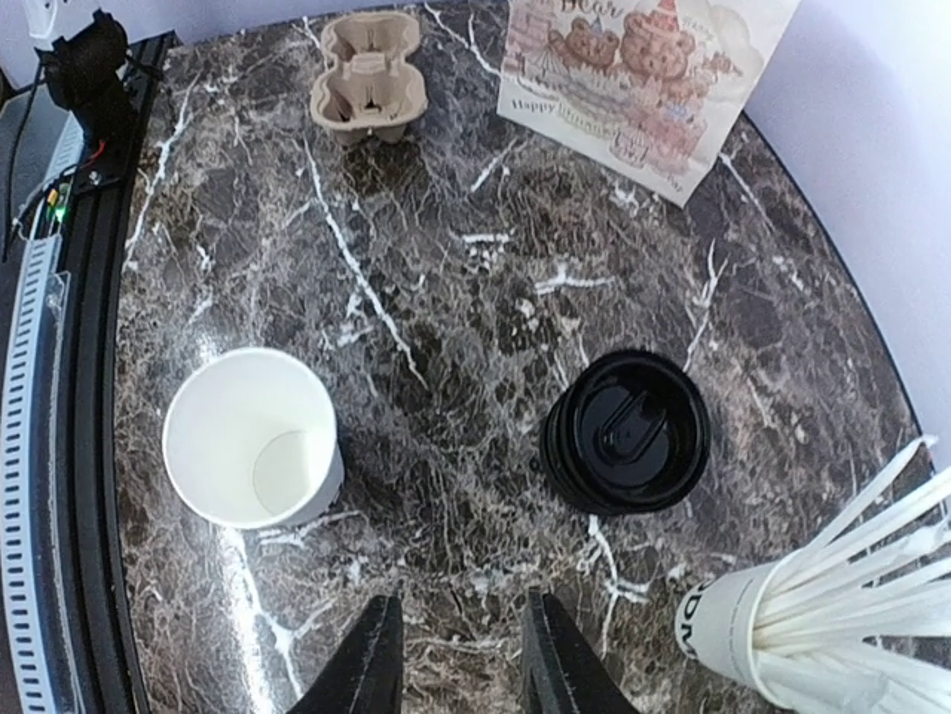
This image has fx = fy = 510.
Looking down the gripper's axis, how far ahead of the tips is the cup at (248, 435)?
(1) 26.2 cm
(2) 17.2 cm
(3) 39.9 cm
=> 2
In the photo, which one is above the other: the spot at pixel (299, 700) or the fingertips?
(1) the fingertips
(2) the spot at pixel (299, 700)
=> 1
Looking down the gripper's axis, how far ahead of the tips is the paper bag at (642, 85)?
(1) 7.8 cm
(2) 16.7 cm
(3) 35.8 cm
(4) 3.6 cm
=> 3
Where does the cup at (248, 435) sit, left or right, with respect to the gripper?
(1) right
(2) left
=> 2
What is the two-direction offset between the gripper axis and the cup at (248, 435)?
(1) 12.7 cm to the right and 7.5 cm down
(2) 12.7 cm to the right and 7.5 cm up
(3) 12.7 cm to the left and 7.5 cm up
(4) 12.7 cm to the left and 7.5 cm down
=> 4
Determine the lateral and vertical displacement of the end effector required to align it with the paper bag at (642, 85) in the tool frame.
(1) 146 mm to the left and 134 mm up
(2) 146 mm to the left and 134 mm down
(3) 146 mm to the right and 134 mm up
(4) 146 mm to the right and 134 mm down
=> 3
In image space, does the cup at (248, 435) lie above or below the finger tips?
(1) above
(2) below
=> 1
